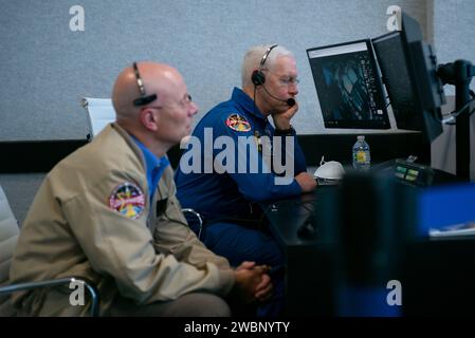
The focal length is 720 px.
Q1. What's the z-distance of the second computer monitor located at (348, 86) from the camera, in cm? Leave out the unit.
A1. 261.2

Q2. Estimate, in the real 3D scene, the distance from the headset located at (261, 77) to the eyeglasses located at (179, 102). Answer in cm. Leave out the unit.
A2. 73.5

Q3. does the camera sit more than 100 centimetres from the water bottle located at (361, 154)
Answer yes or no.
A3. yes

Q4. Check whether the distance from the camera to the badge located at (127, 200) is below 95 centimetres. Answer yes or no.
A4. no

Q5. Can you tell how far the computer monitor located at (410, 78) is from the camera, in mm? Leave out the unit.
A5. 1994

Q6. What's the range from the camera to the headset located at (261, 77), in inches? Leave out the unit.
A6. 104.3

